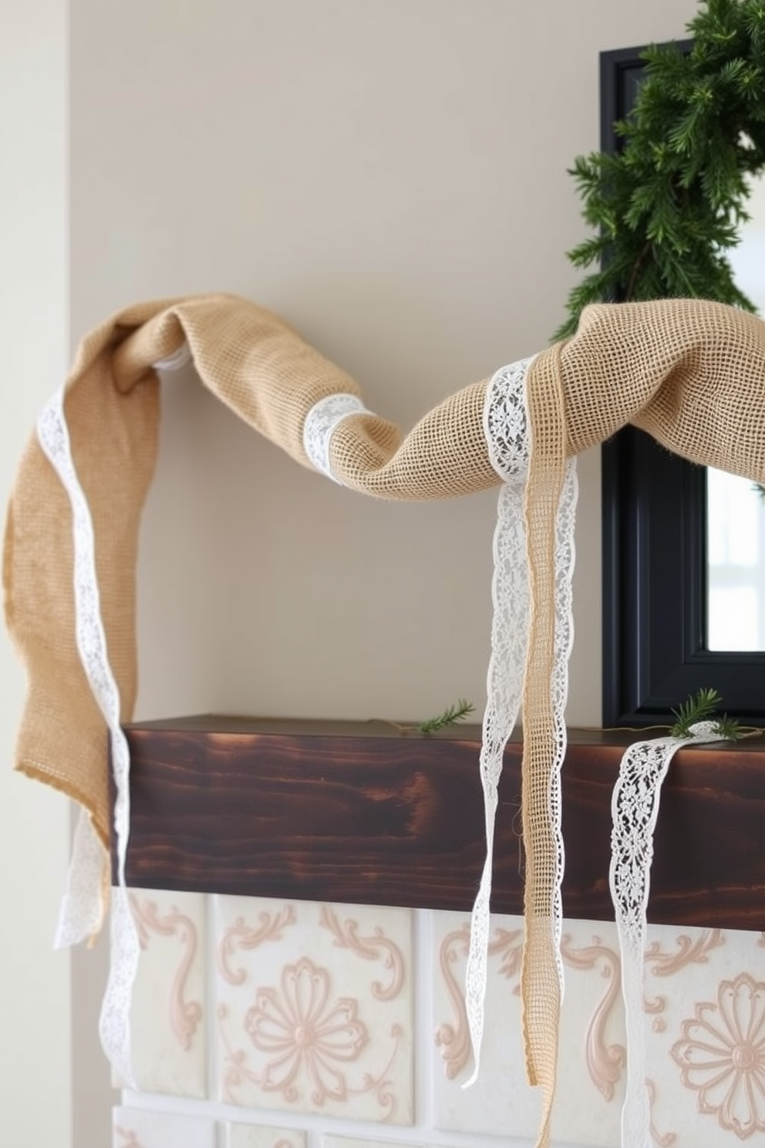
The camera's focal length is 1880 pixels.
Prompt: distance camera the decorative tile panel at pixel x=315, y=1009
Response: around 142.5 centimetres

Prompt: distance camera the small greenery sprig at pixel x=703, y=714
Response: around 134.1 centimetres

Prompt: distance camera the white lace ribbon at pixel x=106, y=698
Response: around 145.0 centimetres

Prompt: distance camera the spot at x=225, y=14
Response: around 156.3 centimetres

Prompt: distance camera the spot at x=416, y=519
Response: around 149.5 centimetres

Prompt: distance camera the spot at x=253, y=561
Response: around 155.2 centimetres

